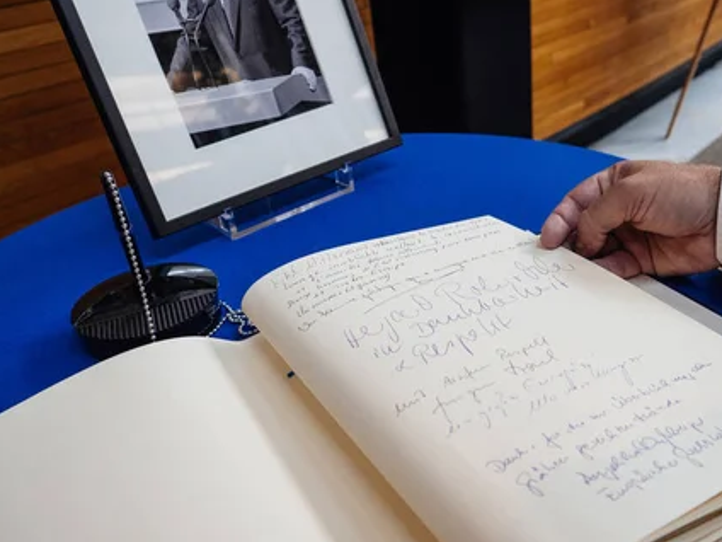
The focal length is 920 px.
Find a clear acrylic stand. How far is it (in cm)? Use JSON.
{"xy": [285, 205], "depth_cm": 81.5}
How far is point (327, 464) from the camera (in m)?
0.51
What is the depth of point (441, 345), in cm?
53.9
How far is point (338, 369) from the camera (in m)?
0.53
